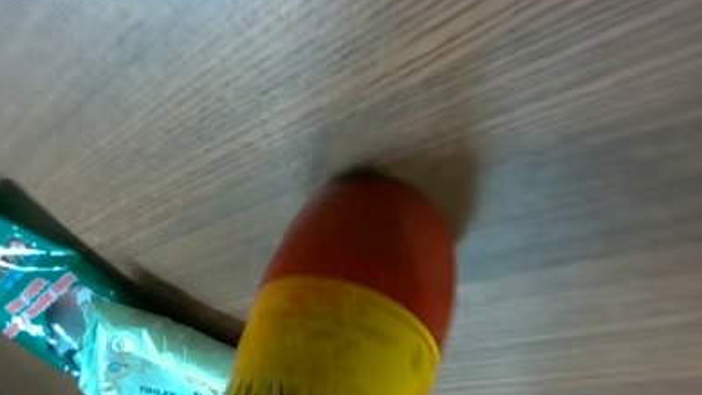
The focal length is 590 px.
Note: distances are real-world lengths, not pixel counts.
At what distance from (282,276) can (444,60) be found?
0.077 metres

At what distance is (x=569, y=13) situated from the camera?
0.496 ft

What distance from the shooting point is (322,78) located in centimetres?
18.1

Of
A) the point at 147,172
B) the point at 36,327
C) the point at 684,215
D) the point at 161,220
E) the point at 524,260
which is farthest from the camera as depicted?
the point at 36,327

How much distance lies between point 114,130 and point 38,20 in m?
0.047

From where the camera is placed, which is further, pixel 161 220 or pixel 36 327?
pixel 36 327

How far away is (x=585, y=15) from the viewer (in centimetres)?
15.1

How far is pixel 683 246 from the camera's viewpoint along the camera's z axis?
189 millimetres

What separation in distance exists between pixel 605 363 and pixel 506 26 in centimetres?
14.7

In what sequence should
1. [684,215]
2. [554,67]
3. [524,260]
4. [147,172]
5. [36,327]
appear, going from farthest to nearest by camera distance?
[36,327]
[147,172]
[524,260]
[684,215]
[554,67]

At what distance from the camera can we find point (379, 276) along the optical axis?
16.7cm

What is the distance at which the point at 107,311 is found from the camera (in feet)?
0.904

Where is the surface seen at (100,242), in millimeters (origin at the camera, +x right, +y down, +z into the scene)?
(-125, 22, 278)

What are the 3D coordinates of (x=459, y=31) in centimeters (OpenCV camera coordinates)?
(2.8, -4.3, 16.1)

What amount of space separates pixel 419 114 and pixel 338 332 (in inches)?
2.75

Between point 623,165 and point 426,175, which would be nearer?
point 623,165

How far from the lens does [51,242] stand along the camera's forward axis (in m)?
0.275

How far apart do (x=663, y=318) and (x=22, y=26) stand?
0.244 meters

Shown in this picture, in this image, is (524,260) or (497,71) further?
(524,260)

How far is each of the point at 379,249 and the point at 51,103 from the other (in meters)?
0.144

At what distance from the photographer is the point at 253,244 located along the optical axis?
0.246 m

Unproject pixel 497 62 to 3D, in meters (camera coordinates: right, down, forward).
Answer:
(0.038, -0.035, 0.164)

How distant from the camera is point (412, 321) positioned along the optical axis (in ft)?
0.548
